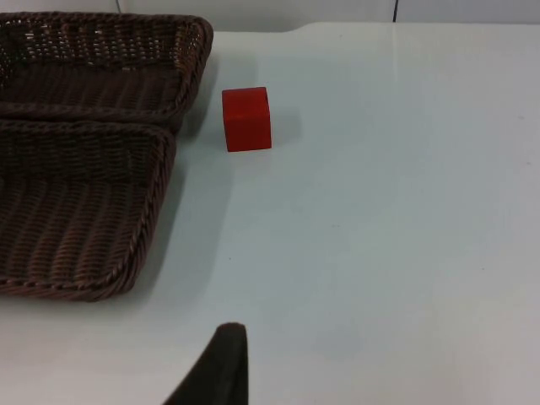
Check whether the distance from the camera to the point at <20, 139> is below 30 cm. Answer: No.
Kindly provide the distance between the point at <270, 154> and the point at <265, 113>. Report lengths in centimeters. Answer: 5
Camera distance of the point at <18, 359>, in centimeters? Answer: 42
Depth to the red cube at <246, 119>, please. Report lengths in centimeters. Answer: 54
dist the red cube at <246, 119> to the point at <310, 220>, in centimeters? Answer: 13
